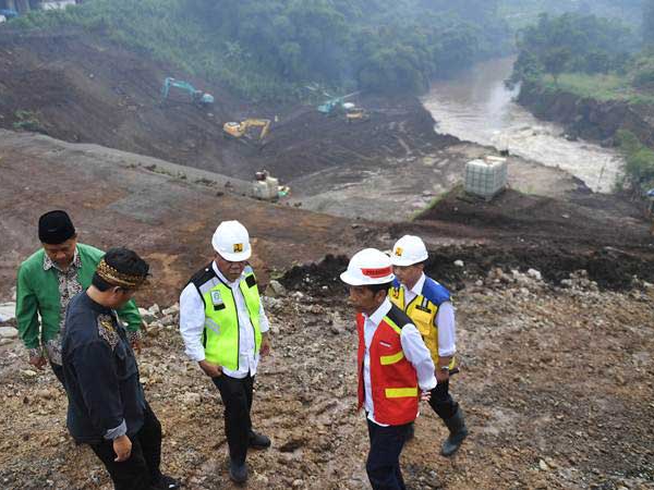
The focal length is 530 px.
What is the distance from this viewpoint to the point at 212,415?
4.12 meters

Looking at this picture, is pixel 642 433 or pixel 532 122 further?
pixel 532 122

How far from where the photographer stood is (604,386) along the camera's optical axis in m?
4.86

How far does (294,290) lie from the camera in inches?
266

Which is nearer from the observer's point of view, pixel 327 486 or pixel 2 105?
pixel 327 486

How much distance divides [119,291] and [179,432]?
185 cm

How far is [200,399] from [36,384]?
1.51 metres

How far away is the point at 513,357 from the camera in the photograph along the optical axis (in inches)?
209

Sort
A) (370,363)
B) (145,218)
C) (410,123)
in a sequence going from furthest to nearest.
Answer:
(410,123) → (145,218) → (370,363)

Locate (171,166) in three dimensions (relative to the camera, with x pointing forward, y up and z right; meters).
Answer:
(14.60, 2.21, -4.34)

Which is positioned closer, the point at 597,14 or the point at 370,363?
the point at 370,363

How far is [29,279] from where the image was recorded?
3.07 meters

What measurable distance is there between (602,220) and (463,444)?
957 cm

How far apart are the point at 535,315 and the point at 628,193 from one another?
13861 mm

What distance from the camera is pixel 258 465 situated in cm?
364

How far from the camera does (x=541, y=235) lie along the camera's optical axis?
9443 mm

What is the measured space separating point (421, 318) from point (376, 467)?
3.11ft

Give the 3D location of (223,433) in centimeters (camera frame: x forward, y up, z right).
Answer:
(391, -141, -77)

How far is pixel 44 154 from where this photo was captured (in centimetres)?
1286

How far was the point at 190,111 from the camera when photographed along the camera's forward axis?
24.2 m

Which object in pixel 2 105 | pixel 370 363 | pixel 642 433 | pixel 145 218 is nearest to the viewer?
pixel 370 363

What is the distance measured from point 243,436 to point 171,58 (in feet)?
98.7

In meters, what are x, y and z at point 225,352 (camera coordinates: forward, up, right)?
(3.16, -0.65, -0.61)
